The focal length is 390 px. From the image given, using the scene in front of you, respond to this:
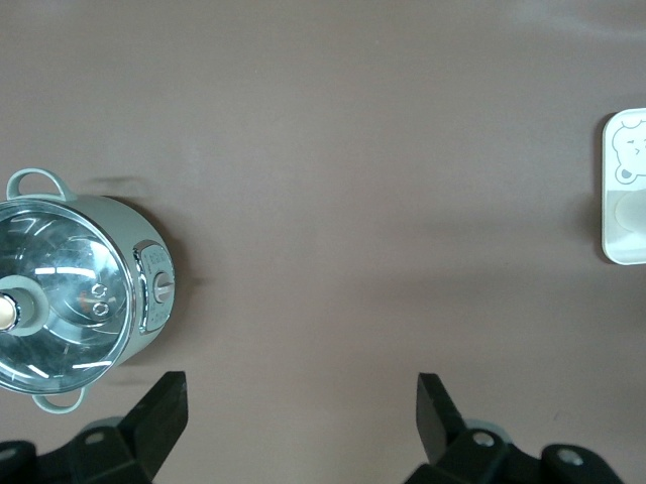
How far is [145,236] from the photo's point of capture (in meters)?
0.53

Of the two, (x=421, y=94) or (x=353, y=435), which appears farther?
(x=353, y=435)

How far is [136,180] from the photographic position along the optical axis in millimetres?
581

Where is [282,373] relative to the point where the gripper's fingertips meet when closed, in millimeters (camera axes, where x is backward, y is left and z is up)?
(-446, 59, -137)

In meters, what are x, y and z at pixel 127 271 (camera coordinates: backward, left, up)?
(-0.465, 0.237, -0.030)

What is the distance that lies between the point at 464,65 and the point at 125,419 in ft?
1.94

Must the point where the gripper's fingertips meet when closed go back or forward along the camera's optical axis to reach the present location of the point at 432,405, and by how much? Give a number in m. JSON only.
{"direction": "back", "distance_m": 0.037}

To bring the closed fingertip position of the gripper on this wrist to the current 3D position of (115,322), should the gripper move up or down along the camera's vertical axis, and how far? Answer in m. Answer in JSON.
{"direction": "down", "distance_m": 0.041}

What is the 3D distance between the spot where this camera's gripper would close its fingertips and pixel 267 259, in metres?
0.43

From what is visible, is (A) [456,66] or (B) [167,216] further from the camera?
(B) [167,216]

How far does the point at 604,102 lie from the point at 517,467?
62.5cm

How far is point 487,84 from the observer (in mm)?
552

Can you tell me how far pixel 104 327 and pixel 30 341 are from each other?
92 mm

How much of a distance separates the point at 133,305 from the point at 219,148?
24.9cm

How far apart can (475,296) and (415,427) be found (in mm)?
227

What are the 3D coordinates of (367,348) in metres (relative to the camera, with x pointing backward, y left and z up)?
(-0.602, -0.064, -0.157)

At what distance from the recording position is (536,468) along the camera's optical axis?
10.0cm

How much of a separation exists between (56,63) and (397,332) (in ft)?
2.10

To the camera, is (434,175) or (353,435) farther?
(353,435)

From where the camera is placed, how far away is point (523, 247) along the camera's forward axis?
0.58m

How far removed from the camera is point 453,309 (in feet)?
1.94

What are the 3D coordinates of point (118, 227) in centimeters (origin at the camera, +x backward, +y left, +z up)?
(-49.4, 26.4, 2.4)

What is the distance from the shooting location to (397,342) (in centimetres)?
59.9

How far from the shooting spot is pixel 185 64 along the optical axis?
0.56m

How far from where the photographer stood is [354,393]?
2.004 feet
